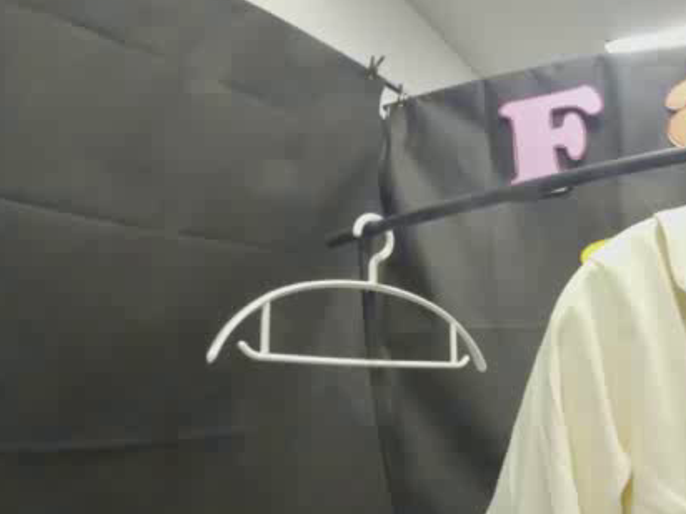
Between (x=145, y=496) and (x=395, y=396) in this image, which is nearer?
(x=145, y=496)

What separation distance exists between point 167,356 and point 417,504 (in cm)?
71.3

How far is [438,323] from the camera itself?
1246 mm

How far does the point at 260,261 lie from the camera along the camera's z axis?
1117mm

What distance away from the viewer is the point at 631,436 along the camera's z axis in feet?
1.00

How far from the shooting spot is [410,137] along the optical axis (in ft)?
5.00

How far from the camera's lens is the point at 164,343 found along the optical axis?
908 millimetres

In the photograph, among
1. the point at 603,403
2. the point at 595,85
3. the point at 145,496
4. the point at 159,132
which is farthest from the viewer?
the point at 595,85

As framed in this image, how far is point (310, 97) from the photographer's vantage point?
1.36 metres

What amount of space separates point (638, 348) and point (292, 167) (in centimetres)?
104.6

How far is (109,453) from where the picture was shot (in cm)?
76.0

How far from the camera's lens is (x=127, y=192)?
92.4 cm

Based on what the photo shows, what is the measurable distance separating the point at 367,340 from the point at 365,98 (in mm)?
803

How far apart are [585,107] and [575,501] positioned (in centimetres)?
120.8

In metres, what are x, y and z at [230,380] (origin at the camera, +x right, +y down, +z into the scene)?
(-0.226, 0.253, 0.983)

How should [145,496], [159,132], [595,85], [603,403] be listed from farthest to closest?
1. [595,85]
2. [159,132]
3. [145,496]
4. [603,403]

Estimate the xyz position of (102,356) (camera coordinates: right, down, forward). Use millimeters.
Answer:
(-415, 169, 813)

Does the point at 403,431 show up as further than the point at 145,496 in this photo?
Yes

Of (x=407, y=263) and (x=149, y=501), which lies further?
(x=407, y=263)

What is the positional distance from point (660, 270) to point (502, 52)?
2936mm

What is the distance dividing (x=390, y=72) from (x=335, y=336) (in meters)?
1.08

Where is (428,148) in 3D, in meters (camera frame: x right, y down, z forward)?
(0.229, -0.346, 1.467)

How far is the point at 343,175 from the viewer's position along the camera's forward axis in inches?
54.91
